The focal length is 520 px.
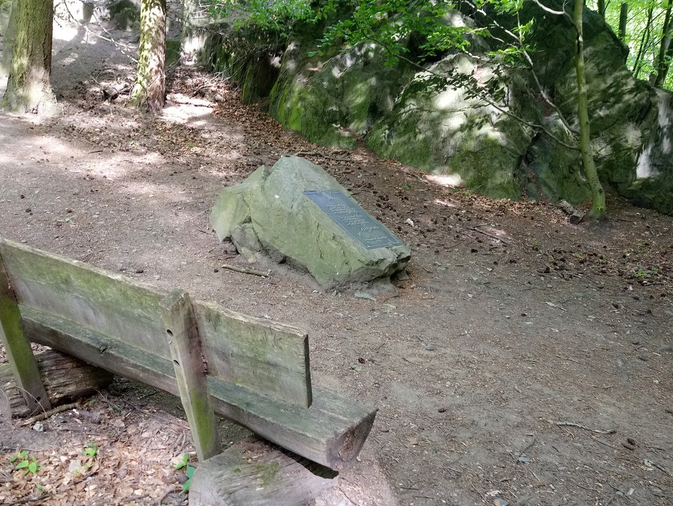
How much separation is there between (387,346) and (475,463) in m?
1.71

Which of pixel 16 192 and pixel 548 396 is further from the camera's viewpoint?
pixel 16 192

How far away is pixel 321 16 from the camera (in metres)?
12.8

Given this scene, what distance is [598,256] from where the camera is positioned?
27.3 ft

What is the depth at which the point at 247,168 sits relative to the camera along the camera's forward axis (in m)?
9.94

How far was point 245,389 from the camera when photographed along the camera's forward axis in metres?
2.74

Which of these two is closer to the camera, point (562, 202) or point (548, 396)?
point (548, 396)

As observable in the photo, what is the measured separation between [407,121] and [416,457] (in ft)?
30.1

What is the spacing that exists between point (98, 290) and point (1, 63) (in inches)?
492

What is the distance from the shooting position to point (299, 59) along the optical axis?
44.1ft

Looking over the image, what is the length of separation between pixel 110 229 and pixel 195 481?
5128 mm

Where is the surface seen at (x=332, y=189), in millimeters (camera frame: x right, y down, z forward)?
(-54, -828, 6871)

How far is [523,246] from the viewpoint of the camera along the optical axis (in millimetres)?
8347

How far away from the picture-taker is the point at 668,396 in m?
4.64

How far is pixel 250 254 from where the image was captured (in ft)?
21.8

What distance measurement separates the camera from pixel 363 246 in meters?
6.07

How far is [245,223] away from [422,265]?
2.46 metres

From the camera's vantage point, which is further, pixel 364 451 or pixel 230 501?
pixel 364 451

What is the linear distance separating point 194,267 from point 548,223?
6.54m

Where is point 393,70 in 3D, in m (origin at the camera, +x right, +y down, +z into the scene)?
(1.38, -4.37, 12.61)

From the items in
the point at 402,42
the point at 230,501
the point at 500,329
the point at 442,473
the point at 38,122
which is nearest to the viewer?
the point at 230,501

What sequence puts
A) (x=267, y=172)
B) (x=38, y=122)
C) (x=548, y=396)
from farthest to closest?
(x=38, y=122)
(x=267, y=172)
(x=548, y=396)

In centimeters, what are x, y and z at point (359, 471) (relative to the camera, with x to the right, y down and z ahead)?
(15, 139, 332)
